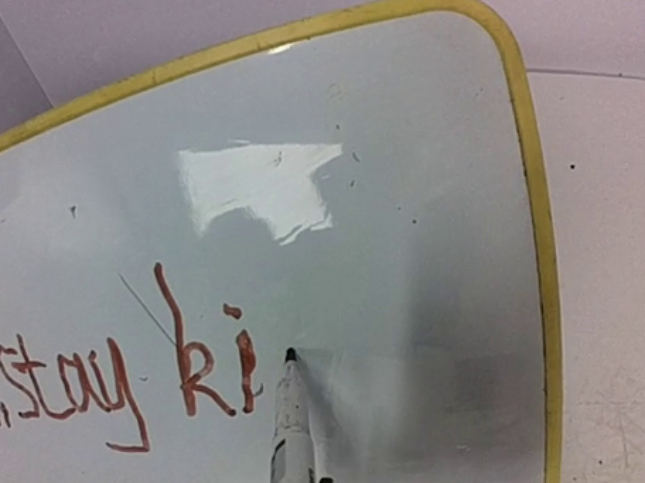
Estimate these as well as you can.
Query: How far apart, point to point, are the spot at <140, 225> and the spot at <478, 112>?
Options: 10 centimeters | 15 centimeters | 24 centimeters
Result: 10 centimeters
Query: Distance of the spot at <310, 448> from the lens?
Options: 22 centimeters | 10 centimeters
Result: 10 centimeters
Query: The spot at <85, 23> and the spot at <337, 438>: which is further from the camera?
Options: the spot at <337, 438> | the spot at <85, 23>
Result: the spot at <85, 23>
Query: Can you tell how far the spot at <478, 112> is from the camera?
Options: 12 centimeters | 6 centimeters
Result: 12 centimeters
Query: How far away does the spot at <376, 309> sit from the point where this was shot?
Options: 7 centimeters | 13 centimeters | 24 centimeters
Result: 13 centimeters
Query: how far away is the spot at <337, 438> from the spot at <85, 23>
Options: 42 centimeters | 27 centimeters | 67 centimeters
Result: 67 centimeters
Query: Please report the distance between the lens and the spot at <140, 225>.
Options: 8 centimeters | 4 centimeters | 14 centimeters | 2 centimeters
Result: 14 centimeters
